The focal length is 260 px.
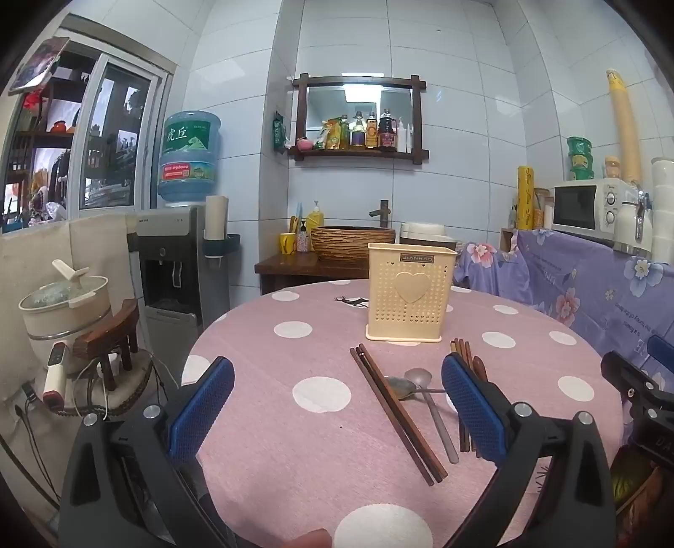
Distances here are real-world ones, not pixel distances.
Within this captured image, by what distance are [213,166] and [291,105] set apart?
68.6cm

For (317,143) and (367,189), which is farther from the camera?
(367,189)

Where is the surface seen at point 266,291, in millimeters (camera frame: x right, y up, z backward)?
(-320, -39, -1137)

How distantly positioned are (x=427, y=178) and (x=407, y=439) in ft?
4.55

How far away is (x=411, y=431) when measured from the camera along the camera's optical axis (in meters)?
0.22

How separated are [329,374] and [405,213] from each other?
1.22 m

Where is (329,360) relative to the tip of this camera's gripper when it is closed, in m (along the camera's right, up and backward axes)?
(-0.012, -0.077, -0.232)

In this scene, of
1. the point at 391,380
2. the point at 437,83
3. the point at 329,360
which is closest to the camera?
the point at 391,380

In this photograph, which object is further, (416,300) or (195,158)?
(195,158)

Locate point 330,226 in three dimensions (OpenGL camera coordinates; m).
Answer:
(-0.040, 0.284, -1.287)

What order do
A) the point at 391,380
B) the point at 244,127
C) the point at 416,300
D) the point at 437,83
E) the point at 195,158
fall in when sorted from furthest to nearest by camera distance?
the point at 437,83 → the point at 244,127 → the point at 195,158 → the point at 416,300 → the point at 391,380

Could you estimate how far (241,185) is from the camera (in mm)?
1027

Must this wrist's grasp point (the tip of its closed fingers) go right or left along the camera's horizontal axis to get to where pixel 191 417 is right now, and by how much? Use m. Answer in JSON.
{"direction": "left", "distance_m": 0.048}

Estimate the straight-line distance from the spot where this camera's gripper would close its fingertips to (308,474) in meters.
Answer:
0.14

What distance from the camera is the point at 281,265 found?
104.8 centimetres

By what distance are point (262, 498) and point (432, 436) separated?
17.0 cm

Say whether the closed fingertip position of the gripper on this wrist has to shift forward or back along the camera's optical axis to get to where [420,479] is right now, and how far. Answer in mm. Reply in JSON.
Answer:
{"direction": "forward", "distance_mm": 33}

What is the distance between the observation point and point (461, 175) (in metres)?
1.27

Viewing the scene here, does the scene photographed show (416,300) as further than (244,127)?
No

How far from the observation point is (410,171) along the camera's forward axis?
1308mm

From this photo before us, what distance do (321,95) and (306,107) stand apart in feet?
0.42

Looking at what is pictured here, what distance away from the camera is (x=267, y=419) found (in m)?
0.24

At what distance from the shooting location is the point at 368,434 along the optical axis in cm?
22.4

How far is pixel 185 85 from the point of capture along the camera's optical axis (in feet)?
2.94

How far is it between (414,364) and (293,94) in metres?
1.58

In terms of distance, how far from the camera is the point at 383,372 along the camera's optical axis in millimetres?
333

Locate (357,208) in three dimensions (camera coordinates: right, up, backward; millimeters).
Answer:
(108, 415, -1391)
